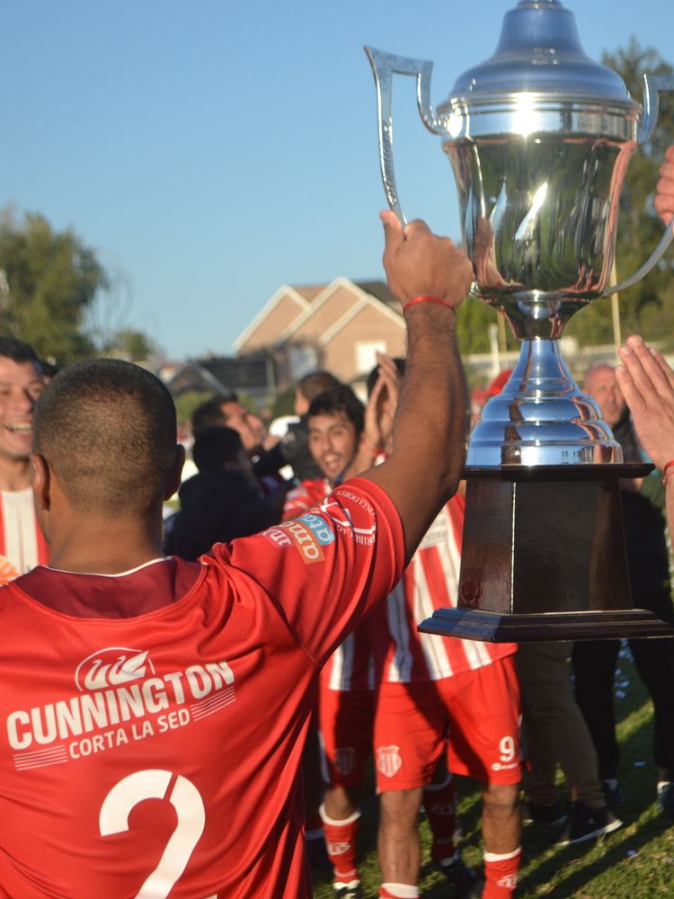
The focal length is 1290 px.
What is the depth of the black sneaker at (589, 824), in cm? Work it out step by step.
Opposite edges: (558, 839), (622, 823)
True size across the line of sight: about 32.2 cm
Apparent size = sqrt((622 - 558)^2 + (839 - 823)^2) = 66 px
Depth = focal length * true size / apparent size = 1290 * 32.2 / 66 = 629.4 cm
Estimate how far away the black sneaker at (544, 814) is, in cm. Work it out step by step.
Opposite edges: (527, 814), (567, 813)
True size across the line of sight: about 21.4 cm
Apparent size = sqrt((567 - 527)^2 + (814 - 813)^2) = 40 px
Depth = focal length * true size / apparent size = 1290 * 21.4 / 40 = 690.1 cm
